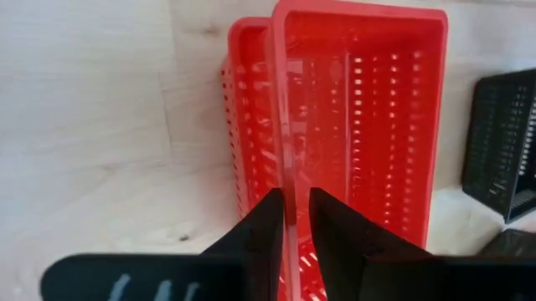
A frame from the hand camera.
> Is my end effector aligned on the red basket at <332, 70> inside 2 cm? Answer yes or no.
No
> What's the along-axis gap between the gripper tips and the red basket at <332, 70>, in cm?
9.0 cm forward.
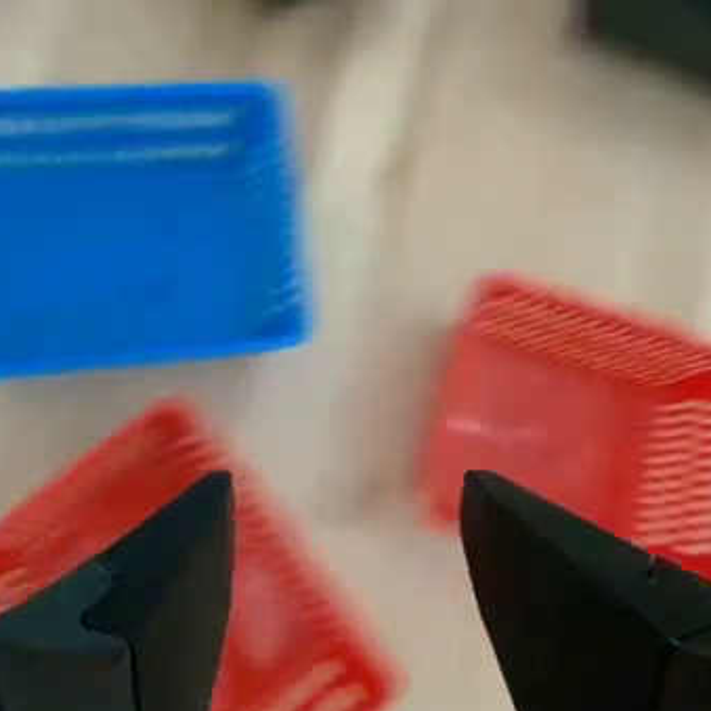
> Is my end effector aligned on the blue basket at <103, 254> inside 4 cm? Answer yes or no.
No
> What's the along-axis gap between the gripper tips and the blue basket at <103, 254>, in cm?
22.9 cm forward.
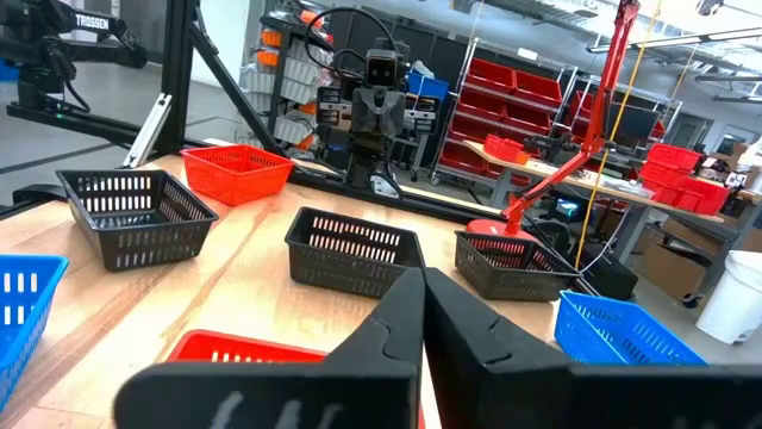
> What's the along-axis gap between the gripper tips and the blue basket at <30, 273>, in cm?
13.9 cm forward.
